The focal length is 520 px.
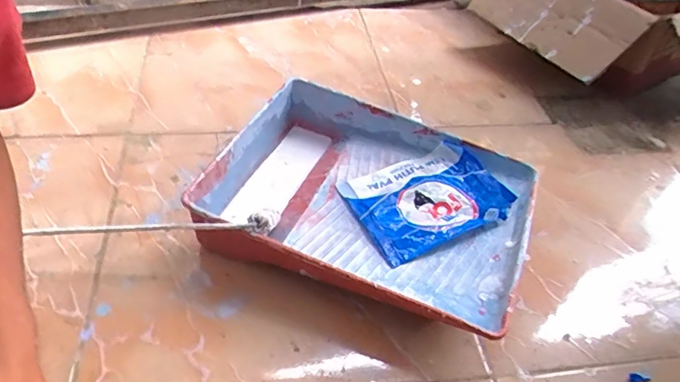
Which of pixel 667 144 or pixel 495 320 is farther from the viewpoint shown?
pixel 667 144

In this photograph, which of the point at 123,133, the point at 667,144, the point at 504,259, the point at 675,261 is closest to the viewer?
the point at 504,259

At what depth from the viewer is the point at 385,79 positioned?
916 mm

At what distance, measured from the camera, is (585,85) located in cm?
86.0

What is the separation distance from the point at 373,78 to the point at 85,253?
551mm

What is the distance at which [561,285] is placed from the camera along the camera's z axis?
0.601 m

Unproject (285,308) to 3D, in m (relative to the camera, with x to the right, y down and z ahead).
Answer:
(-0.059, 0.127, 0.554)

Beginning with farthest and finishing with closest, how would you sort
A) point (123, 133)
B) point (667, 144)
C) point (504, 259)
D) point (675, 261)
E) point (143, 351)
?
1. point (667, 144)
2. point (123, 133)
3. point (675, 261)
4. point (504, 259)
5. point (143, 351)

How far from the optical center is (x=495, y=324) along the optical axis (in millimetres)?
510

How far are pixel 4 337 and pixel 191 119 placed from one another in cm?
56.1

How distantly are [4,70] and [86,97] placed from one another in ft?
1.686

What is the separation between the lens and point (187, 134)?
750 mm

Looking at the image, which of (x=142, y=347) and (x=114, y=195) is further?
(x=114, y=195)

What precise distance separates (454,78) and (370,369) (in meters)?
0.607

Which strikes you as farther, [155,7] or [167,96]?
[155,7]

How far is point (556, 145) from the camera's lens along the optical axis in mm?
807

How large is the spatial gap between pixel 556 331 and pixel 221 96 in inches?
23.14

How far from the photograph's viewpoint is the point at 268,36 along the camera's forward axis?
0.978 metres

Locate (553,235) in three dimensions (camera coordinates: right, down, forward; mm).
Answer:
(271, 57, 654)

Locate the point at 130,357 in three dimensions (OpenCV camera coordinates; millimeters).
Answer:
(-203, 161, 500)

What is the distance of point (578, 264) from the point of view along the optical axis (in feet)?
2.017

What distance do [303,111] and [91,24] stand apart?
446 mm

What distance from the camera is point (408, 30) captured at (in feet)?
3.410
